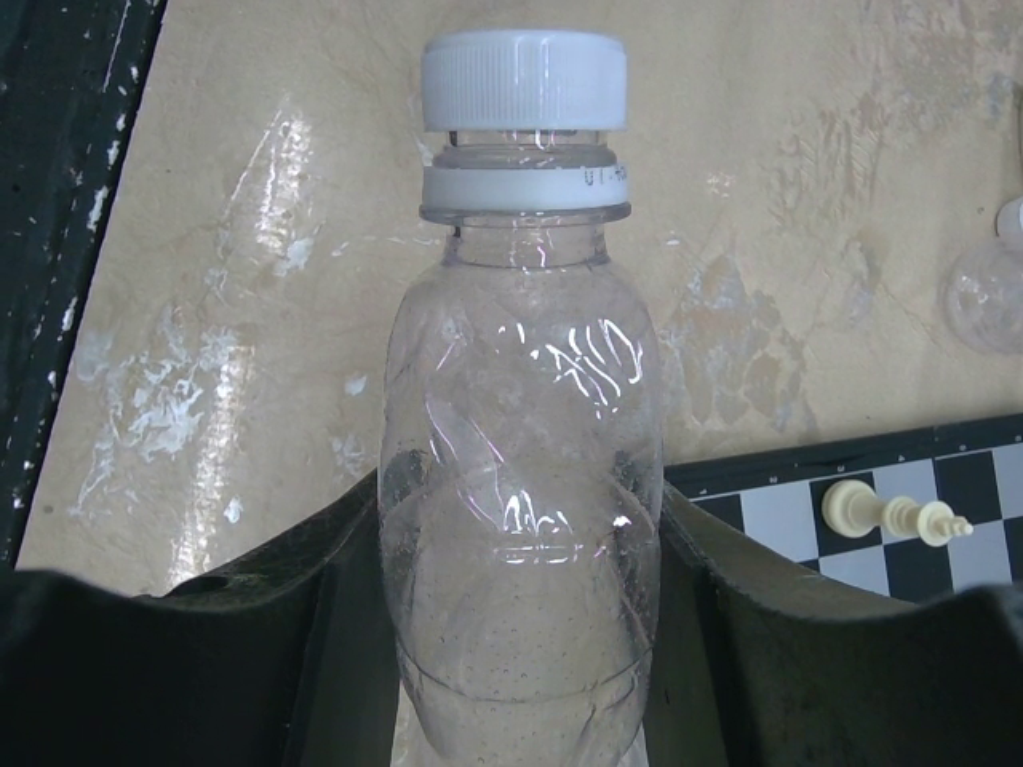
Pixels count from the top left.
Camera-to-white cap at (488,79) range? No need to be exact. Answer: 8 centimetres
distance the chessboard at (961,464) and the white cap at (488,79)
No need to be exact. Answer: 32 centimetres
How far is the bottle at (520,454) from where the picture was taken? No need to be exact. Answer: 9 centimetres
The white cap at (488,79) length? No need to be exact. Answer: 3 centimetres
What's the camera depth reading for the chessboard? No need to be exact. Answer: 31 centimetres
